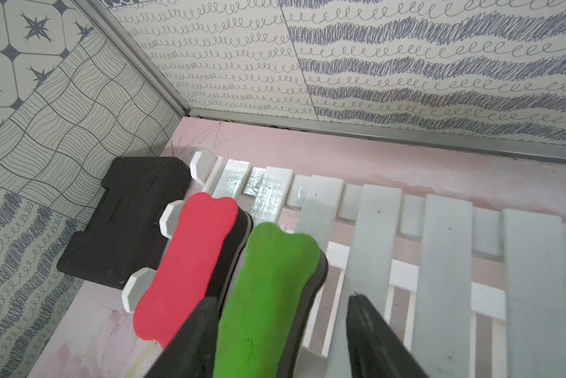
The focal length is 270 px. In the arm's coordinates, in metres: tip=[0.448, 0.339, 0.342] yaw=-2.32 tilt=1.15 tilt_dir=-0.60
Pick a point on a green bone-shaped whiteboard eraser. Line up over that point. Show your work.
Green bone-shaped whiteboard eraser: at (273, 254)
Spot straight below the gripper: (295, 320)
Gap right in the image ≈ -0.008 m
Gap up in the image ≈ 0.025 m
Image right, in the arm's axes = (cos(yaw), sin(yaw)) = (cos(-2.32), sin(-2.32)) = (-0.681, -0.732)
Image up, in the arm's axes = (-sin(yaw), cos(yaw)) = (0.732, -0.681)
Move = gap right * image right + gap up * image up = -0.008 * (-0.681, -0.732) + 0.025 * (0.732, -0.681) = (0.024, -0.011) m
Target = tip + move = (0.448, 0.339) + (0.024, -0.011) = (0.472, 0.328) m
Distance to move = sqrt(0.024^2 + (-0.011)^2) = 0.026 m
Lined up already (within 0.02 m)? 0.026 >= 0.02, so no
